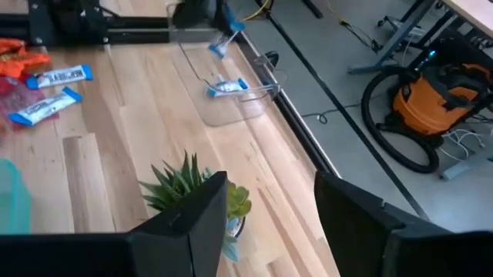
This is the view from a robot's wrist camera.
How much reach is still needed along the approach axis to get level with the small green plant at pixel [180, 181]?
Around 16.0 centimeters to go.

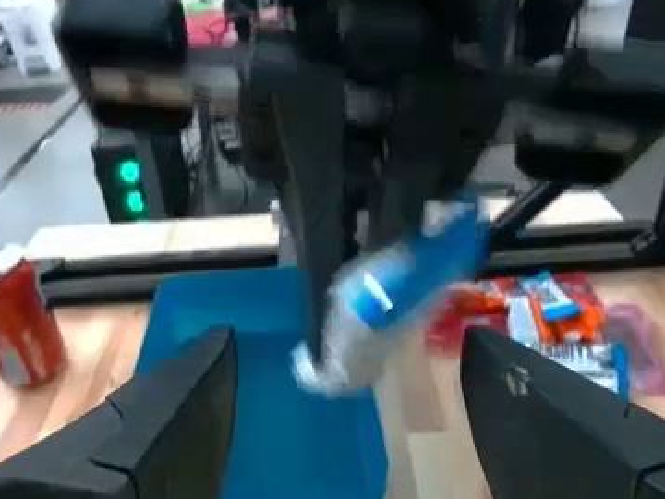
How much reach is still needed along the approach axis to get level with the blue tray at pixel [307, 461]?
Around 28.7 centimeters to go.

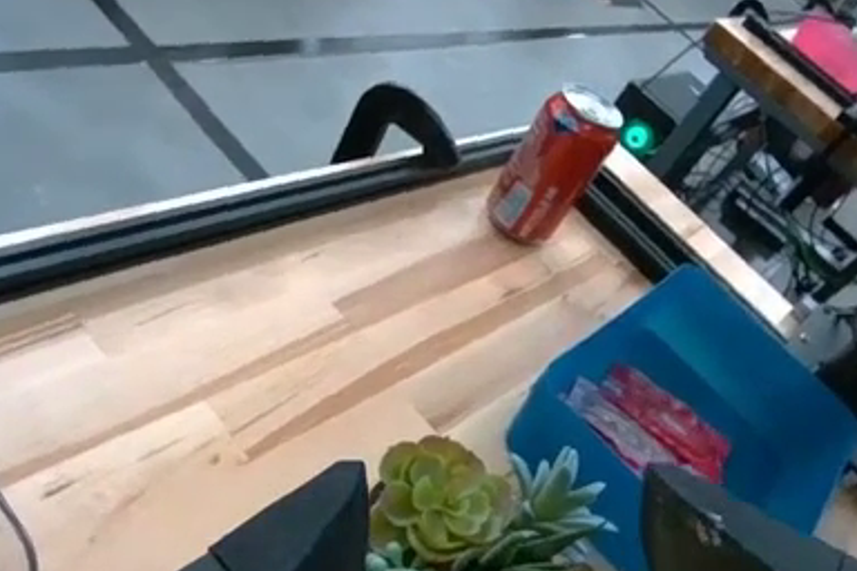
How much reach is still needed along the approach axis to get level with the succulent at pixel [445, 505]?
Around 18.4 centimeters to go.

